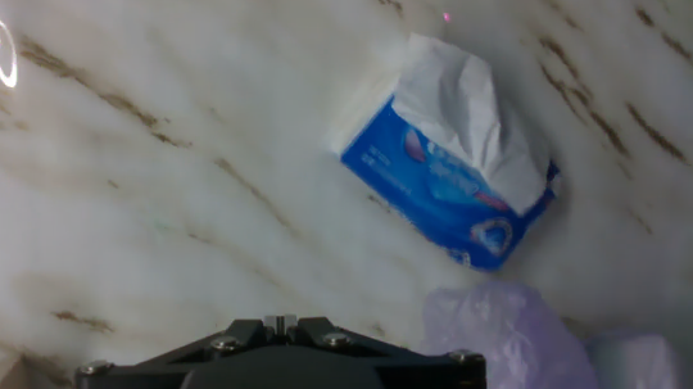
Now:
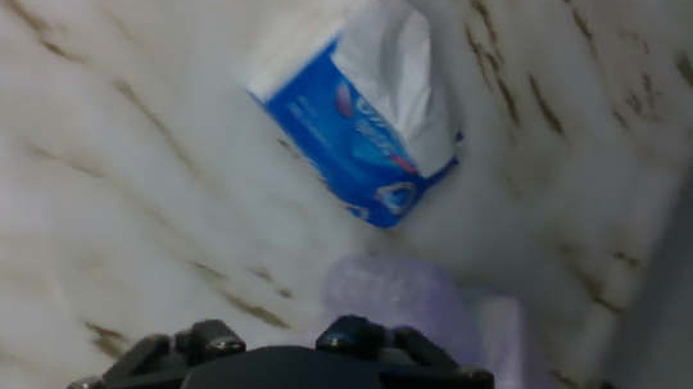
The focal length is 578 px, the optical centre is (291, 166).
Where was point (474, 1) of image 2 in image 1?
[544, 42]
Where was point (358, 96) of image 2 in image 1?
[427, 141]
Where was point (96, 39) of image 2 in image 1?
[196, 125]
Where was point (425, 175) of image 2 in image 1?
[518, 210]
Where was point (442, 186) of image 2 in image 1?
[549, 226]
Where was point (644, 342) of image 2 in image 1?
out of view
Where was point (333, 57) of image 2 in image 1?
[393, 107]
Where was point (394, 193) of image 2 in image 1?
[488, 231]
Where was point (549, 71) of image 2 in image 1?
[649, 96]
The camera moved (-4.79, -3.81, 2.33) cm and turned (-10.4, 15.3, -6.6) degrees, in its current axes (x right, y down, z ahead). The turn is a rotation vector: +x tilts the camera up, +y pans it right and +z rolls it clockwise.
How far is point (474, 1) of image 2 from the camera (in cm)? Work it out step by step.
Same point in image 1: (544, 42)
Lens distortion: small
Without the rotation = (544, 42) rotated by (10.4, -15.3, 6.6) degrees = (401, -38)
Parallax in x = 401 − 474 = -73 px
Pixels from centre = 401 − 291 = 110 px
Depth = (focal length × move right − pixels from centre × move ahead) / parallax = (578 × (-4.79) − 110 × 2.33) / (-73) = (-2768.62 − 256.3) / (-73) = -3024.92 / (-73) = 41.4 cm
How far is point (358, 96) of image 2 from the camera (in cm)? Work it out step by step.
Same point in image 1: (427, 141)
Lens distortion: small
Without the rotation = (427, 141) rotated by (10.4, -15.3, 6.6) degrees = (279, 43)
Parallax in x = 279 − 358 = -79 px
Pixels from centre = 279 − 291 = -12 px
Depth = (focal length × move right − pixels from centre × move ahead) / parallax = (578 × (-4.79) − (-12) × 2.33) / (-79) = (-2768.62 − (-27.96)) / (-79) = -2740.66 / (-79) = 34.7 cm
